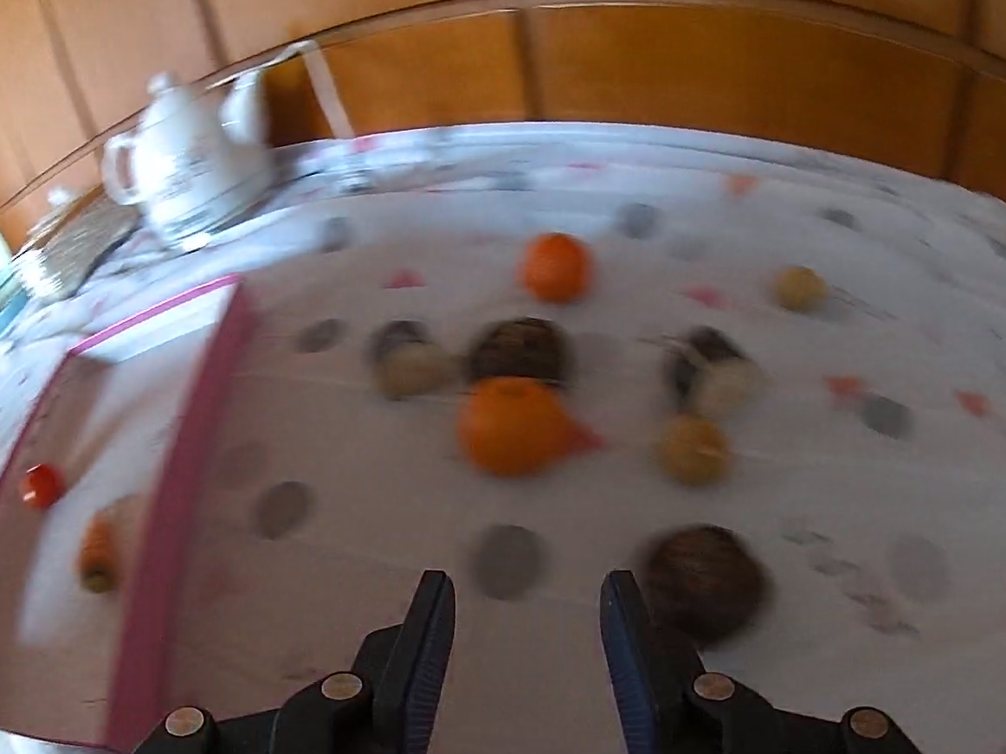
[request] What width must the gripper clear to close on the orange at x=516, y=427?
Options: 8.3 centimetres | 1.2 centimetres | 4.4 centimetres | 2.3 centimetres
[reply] 4.4 centimetres
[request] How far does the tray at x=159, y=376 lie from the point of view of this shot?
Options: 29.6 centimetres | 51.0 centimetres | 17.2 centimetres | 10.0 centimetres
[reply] 29.6 centimetres
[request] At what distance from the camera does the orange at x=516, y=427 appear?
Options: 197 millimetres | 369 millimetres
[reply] 197 millimetres
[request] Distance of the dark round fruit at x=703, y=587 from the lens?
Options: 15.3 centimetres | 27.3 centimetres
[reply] 15.3 centimetres
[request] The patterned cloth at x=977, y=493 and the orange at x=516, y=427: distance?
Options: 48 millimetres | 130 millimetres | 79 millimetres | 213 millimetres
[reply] 213 millimetres
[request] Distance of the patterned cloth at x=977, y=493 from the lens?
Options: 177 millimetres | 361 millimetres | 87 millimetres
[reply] 177 millimetres
